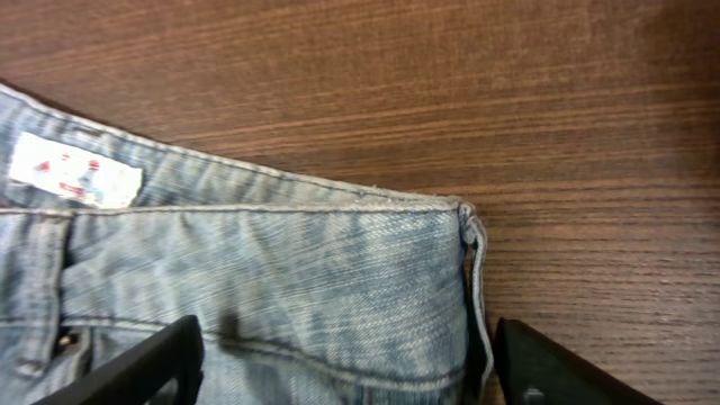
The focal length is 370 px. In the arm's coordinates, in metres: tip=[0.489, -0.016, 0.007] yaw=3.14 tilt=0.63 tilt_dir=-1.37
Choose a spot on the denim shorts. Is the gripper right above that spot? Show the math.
Denim shorts: at (308, 263)
Going straight down, the gripper lands at: (355, 335)
Offset right in the image: about -0.012 m
Offset up in the image: about 0.018 m
Image right, in the arm's axes = (cos(yaw), sin(yaw)) = (cos(3.14), sin(3.14)) = (-1.000, 0.002)
Image up, in the arm's axes = (-sin(yaw), cos(yaw)) = (-0.002, -1.000)
Move = offset right * image right + offset up * image up = -0.012 * (-1.000, 0.002) + 0.018 * (-0.002, -1.000) = (0.012, -0.018) m
Target = tip + move = (0.489, -0.016) + (0.012, -0.018) = (0.501, -0.034) m
Distance to move = sqrt(0.012^2 + (-0.018)^2) = 0.022 m
Lined up (within 0.02 m)? 0.022 >= 0.02, so no
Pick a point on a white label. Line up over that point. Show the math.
White label: at (88, 179)
Going straight down, the gripper lands at: (355, 335)
Offset right in the image: about -0.097 m
Offset up in the image: about 0.047 m
Image right, in the arm's axes = (cos(yaw), sin(yaw)) = (cos(3.14), sin(3.14)) = (-1.000, 0.002)
Image up, in the arm's axes = (-sin(yaw), cos(yaw)) = (-0.002, -1.000)
Move = offset right * image right + offset up * image up = -0.097 * (-1.000, 0.002) + 0.047 * (-0.002, -1.000) = (0.097, -0.047) m
Target = tip + move = (0.489, -0.016) + (0.097, -0.047) = (0.586, -0.063) m
Distance to move = sqrt(0.097^2 + (-0.047)^2) = 0.108 m
Lined up already (within 0.02 m)? 0.108 >= 0.02, so no
